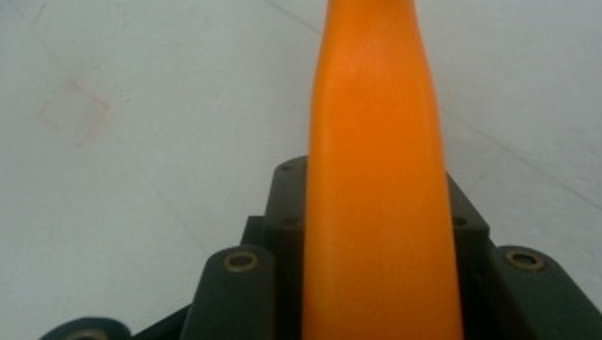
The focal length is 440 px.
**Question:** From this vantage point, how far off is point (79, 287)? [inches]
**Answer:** 6.9

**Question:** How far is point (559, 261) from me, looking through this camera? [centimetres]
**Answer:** 11.6

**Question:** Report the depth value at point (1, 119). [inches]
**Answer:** 9.5

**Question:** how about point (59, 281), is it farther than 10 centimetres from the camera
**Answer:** Yes

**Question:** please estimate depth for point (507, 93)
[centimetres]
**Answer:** 13.9

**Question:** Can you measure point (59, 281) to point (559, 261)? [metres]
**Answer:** 0.183

